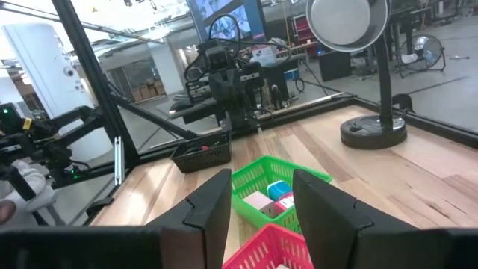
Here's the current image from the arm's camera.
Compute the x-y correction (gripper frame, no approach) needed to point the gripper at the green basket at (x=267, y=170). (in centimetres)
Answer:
The gripper should go 4.0 centimetres to the right and 16.0 centimetres down.
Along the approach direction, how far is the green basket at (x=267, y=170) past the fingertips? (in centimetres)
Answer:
The green basket at (x=267, y=170) is 29.8 centimetres ahead.
